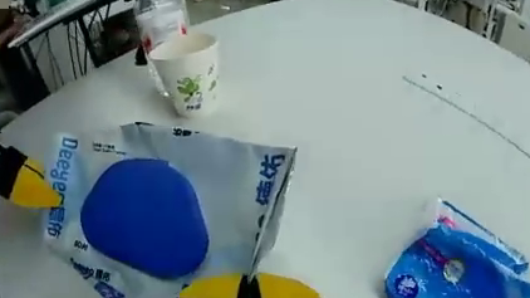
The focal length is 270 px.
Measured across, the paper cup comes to 6 centimeters.
